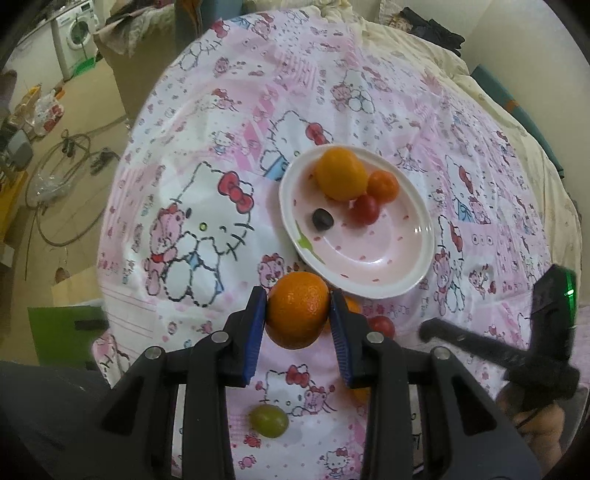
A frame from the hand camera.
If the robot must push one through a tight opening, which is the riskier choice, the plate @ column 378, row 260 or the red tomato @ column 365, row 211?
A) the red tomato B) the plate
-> B
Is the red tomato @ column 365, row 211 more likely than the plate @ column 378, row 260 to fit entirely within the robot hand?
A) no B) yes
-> B
